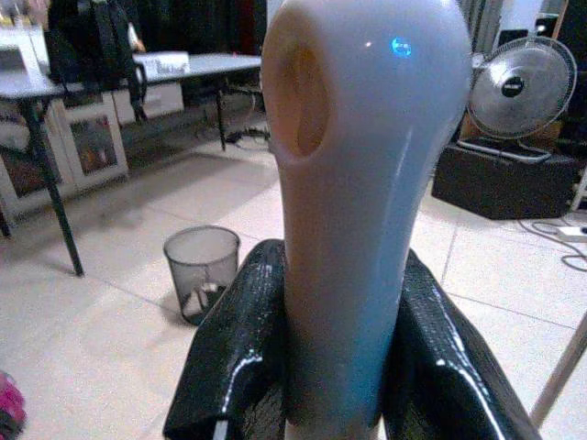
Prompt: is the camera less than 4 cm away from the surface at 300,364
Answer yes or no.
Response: No.

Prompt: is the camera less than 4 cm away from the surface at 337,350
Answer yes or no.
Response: No.

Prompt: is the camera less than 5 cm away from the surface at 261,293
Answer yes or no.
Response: No.

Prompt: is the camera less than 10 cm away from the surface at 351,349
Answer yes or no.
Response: Yes.

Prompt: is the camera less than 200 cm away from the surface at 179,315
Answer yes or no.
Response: Yes.

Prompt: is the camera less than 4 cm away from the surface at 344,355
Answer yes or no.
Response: No.

